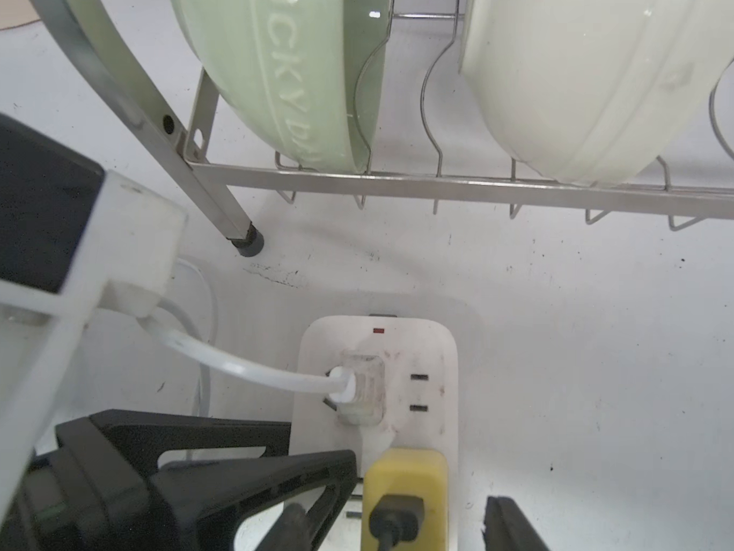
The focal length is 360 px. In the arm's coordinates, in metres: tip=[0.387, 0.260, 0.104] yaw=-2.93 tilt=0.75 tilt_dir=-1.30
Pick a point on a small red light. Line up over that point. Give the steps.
Small red light: at (378, 331)
Spot straight below the gripper: (375, 485)
Error right in the picture ~ 0.002 m
Error up in the picture ~ 0.062 m
Picture right, in the arm's axes = (cos(yaw), sin(yaw)) = (cos(-2.93), sin(-2.93)) = (-0.978, -0.210)
Picture up, in the arm's axes = (-sin(yaw), cos(yaw)) = (0.210, -0.978)
Move = error right * picture right + error up * picture up = 0.002 * (-0.978, -0.210) + 0.062 * (0.210, -0.978) = (0.011, -0.061) m
New position = tip + move = (0.387, 0.260) + (0.011, -0.061) = (0.398, 0.199) m
Length of the move = sqrt(0.011**2 + (-0.061)**2) = 0.062 m
Lined up before moving (within 0.02 m)? 0.062 >= 0.02, so no
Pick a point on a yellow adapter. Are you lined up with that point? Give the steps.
Yellow adapter: at (421, 477)
Spot straight below the gripper: (375, 485)
Error right in the picture ~ 0.016 m
Error up in the picture ~ 0.004 m
Picture right, in the arm's axes = (cos(yaw), sin(yaw)) = (cos(-2.93), sin(-2.93)) = (-0.978, -0.210)
Picture up, in the arm's axes = (-sin(yaw), cos(yaw)) = (0.210, -0.978)
Move = error right * picture right + error up * picture up = 0.016 * (-0.978, -0.210) + 0.004 * (0.210, -0.978) = (-0.015, -0.007) m
New position = tip + move = (0.387, 0.260) + (-0.015, -0.007) = (0.372, 0.253) m
Length of the move = sqrt((-0.015)**2 + (-0.007)**2) = 0.017 m
Lined up (within 0.02 m)? 0.017 < 0.02, so yes
